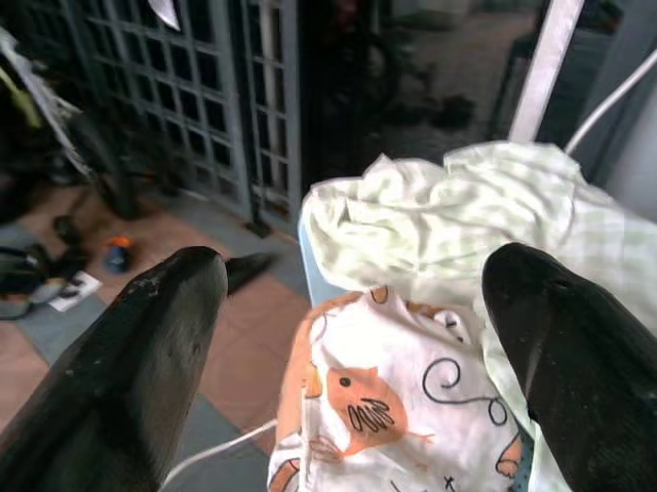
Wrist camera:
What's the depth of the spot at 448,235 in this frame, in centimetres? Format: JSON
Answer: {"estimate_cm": 33.2}
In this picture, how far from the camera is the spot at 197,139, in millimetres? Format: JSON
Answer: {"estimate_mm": 1121}
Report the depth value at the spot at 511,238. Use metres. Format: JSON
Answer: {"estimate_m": 0.311}
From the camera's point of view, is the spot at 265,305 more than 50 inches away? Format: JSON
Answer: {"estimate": false}
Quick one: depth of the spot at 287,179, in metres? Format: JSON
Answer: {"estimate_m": 1.020}
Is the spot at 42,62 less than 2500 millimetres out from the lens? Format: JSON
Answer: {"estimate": true}
